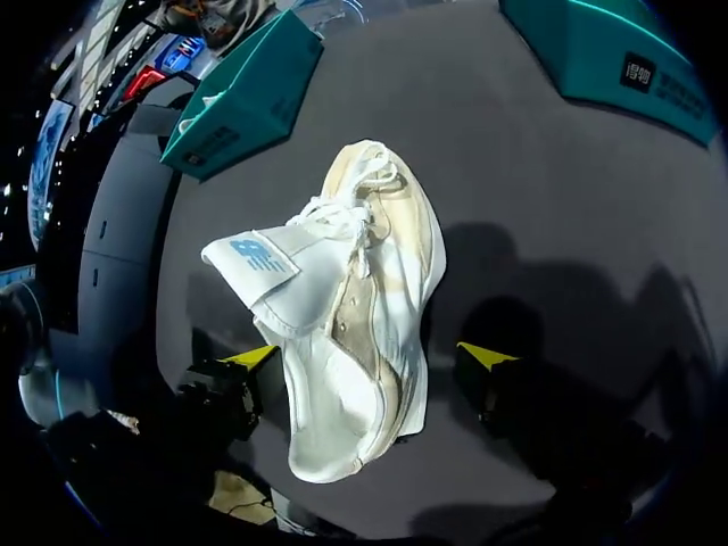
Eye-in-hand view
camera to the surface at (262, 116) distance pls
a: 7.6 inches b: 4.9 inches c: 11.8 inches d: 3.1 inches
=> c
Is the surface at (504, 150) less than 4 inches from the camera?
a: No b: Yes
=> a
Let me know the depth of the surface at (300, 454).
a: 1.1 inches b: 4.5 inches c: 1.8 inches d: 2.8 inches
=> b
